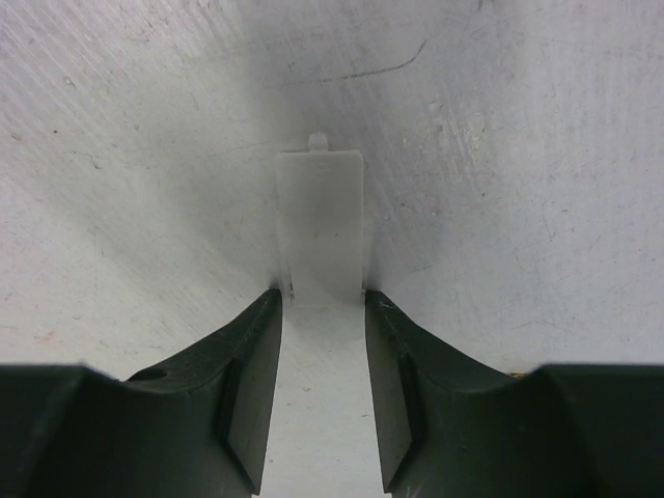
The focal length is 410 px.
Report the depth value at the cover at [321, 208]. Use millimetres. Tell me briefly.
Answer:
The cover at [321, 208] is at a depth of 123 mm.
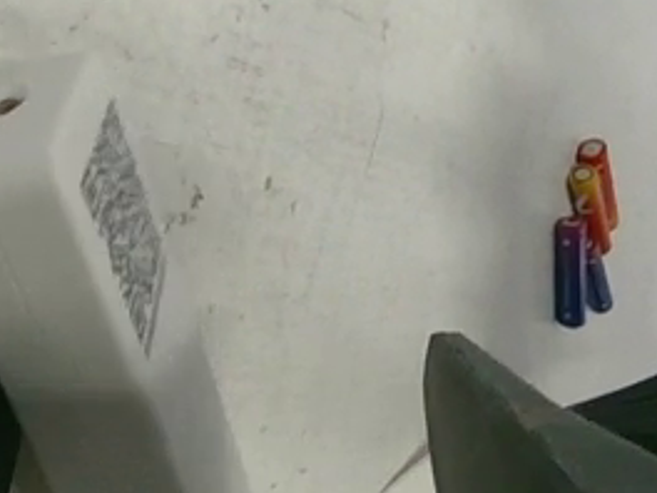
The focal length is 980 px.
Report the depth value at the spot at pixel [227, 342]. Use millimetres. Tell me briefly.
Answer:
The spot at pixel [227, 342] is at a depth of 201 mm.
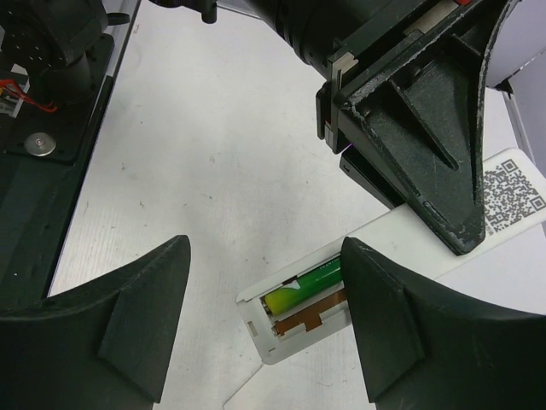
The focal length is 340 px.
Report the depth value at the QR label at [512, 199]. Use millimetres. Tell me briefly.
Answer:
The QR label at [512, 199] is at a depth of 144 mm.
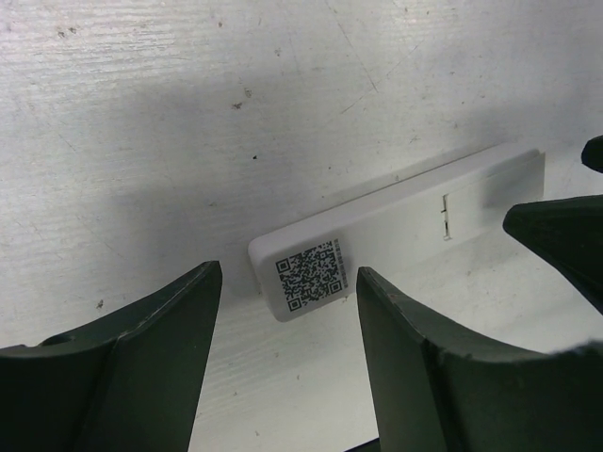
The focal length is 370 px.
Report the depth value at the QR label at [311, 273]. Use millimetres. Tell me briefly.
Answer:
The QR label at [311, 273] is at a depth of 156 mm.
